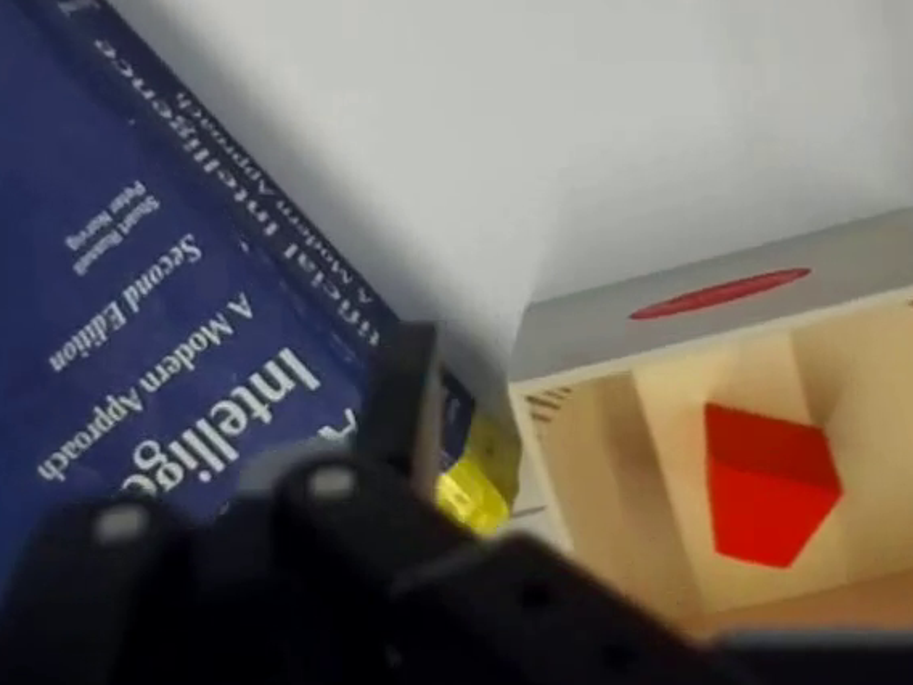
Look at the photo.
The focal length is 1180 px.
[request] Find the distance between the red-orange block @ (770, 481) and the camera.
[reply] approximately 37.4 cm
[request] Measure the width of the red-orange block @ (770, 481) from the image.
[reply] approximately 4.2 cm
